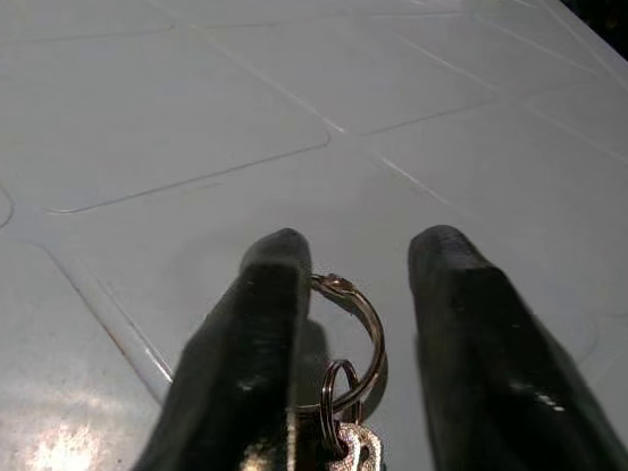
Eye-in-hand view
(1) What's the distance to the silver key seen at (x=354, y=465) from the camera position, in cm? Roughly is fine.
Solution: Around 9cm.
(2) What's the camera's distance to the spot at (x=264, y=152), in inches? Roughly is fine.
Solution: Looks like 7in.
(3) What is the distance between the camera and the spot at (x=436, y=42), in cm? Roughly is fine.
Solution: 30cm.
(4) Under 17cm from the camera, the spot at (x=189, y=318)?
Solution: Yes.
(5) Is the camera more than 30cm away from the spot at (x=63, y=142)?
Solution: No.
